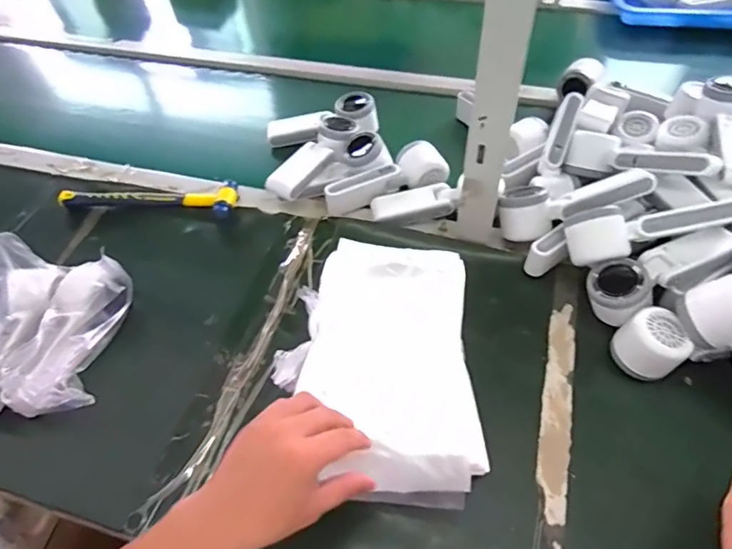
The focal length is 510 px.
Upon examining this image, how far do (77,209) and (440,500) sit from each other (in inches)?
23.91

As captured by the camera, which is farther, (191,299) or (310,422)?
(191,299)

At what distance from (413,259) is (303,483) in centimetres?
27.5

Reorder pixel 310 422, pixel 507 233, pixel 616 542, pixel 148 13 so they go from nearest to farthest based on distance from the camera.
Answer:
pixel 310 422, pixel 616 542, pixel 507 233, pixel 148 13

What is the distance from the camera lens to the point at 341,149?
0.704 metres

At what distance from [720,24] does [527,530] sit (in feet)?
3.195

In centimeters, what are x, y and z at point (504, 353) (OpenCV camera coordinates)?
(14.1, 8.1, 52.3)

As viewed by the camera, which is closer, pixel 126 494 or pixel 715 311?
pixel 715 311

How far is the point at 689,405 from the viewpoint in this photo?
48.7cm

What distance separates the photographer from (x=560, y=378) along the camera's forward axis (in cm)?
52.2

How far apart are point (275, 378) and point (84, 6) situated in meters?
1.736

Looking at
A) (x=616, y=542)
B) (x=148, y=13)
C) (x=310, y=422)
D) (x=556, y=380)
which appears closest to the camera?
(x=310, y=422)

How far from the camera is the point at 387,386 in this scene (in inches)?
18.83

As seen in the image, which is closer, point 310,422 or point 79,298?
point 310,422

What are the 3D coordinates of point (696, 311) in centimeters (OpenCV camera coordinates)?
(31.1, 3.5, 48.1)

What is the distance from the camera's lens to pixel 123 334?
63.5 centimetres

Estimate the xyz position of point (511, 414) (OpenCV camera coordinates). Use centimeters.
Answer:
(13.9, 13.4, 48.9)

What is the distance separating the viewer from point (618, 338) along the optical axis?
51.7cm

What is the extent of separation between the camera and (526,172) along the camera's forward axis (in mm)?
672

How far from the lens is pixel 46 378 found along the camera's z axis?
0.500m

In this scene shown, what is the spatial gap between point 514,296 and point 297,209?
0.305 meters

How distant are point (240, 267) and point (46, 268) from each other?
0.216 m

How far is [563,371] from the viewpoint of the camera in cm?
52.7
